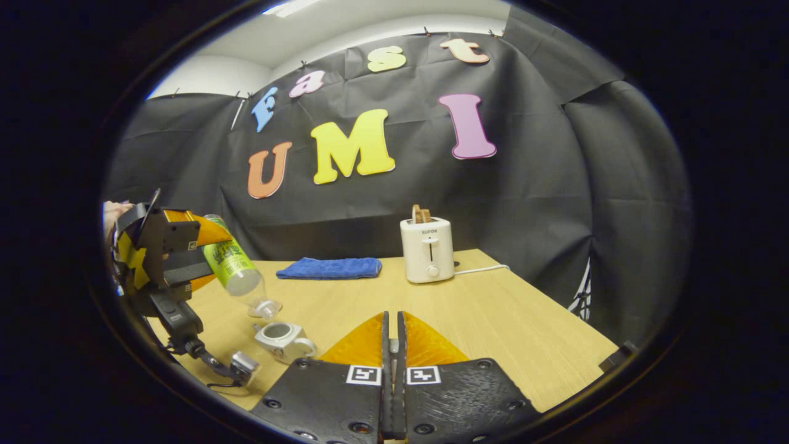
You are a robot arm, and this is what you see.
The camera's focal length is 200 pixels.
- the white toaster at pixel <426, 236> measured width: 0.120 m
- camera proximity the white toaster at pixel <426, 236> vs the bottle at pixel <239, 276>: the bottle
- the blue towel at pixel <308, 269> distance from lens: 0.598 m
- spatial distance the white toaster at pixel <426, 236> to the bottle at pixel <239, 276>: 0.383 m
